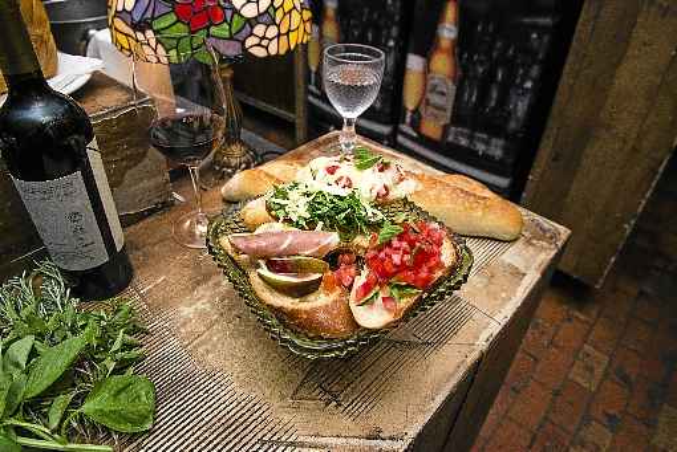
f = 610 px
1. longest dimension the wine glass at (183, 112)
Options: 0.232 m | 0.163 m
0.232 m
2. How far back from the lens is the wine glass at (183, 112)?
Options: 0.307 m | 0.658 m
0.658 m
